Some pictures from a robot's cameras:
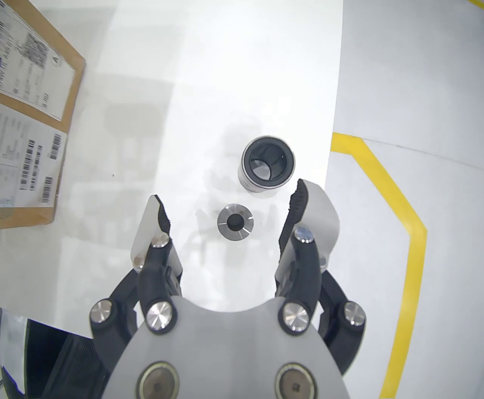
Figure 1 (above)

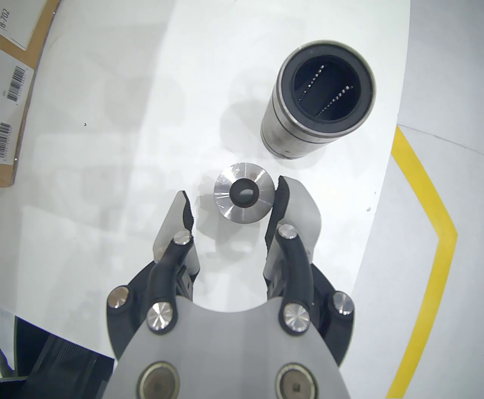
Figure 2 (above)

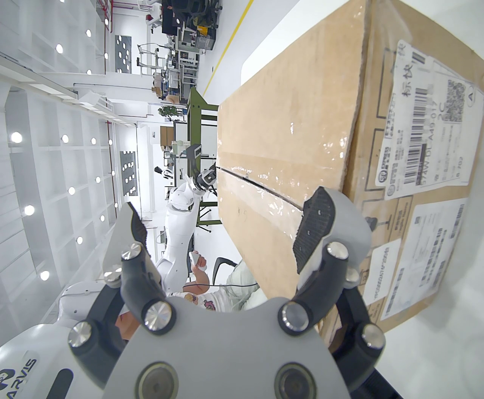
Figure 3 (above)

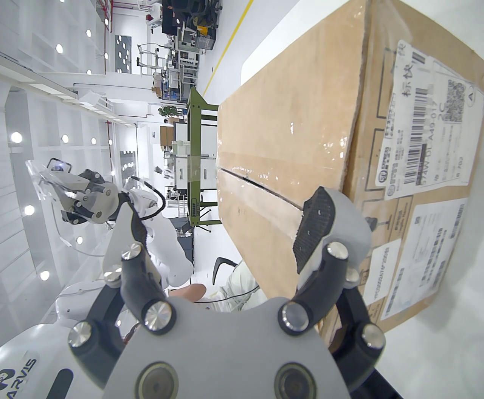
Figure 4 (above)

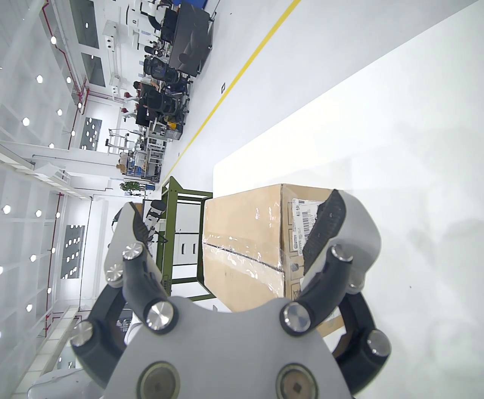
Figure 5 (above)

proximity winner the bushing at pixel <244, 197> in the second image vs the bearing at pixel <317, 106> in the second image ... the bushing
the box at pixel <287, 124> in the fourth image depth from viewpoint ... 138mm
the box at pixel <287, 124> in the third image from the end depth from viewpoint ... 137mm
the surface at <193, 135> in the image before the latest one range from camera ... 886mm
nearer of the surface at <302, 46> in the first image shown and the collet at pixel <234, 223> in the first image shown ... the collet at pixel <234, 223> in the first image shown
